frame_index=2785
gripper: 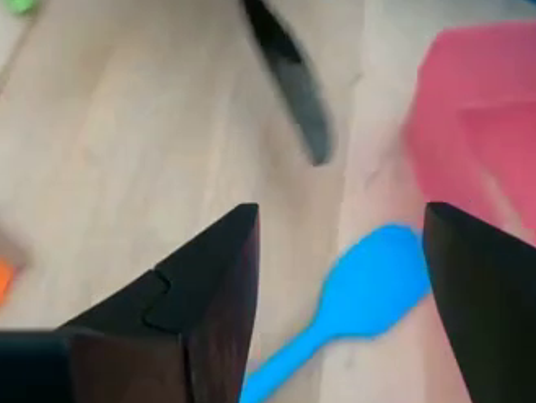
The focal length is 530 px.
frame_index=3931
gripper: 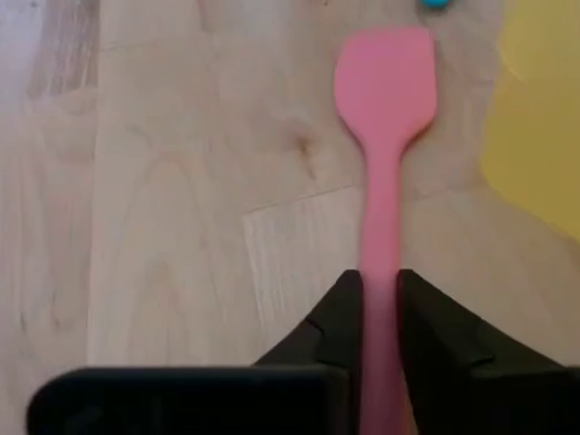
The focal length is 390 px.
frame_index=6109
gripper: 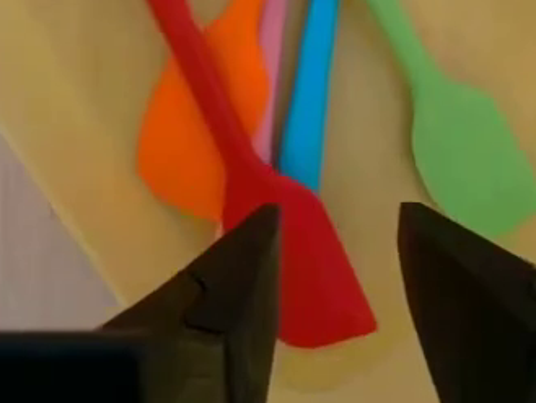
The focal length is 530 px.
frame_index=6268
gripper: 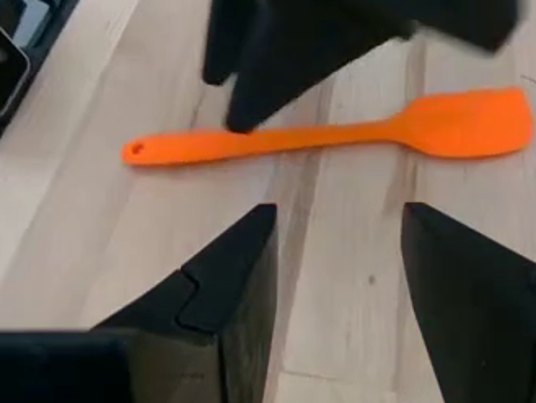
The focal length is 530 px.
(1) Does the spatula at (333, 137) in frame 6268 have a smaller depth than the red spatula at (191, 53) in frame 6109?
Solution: No.
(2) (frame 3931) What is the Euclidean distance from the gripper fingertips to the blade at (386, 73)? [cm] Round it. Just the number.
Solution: 7
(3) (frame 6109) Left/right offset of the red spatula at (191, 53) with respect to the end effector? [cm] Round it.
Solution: left 4
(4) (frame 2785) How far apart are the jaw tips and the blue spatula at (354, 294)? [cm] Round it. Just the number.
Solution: 15
